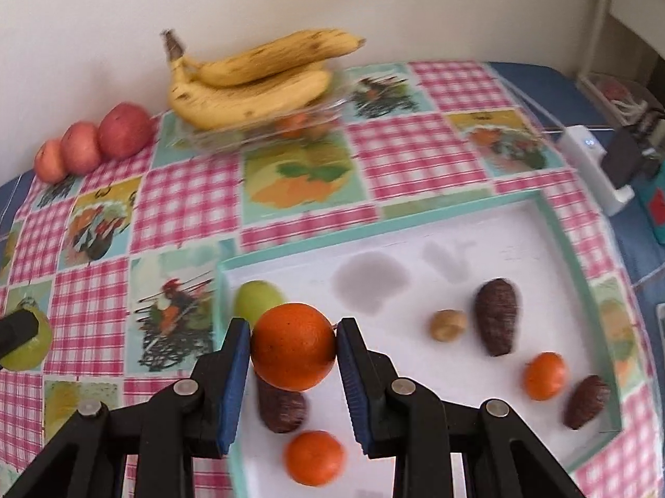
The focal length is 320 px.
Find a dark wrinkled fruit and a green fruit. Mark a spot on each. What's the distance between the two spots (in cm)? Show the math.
Dark wrinkled fruit: at (495, 302), depth ≈ 18.3 cm
Green fruit: at (258, 295), depth ≈ 21.8 cm
Offset in the image plane ≈ 16.2 cm
Depth offset = 21.8 − 18.3 = 3.5 cm
Distance = √(offset in the image plane² + depth offset²) = √(16.2² + 3.5²) = 16.6 cm
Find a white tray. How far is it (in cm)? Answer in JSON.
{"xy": [507, 236], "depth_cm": 23.3}
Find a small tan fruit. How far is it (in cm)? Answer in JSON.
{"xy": [449, 323], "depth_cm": 19.2}
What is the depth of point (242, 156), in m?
0.342
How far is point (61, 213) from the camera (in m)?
0.360
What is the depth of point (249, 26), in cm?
34.3
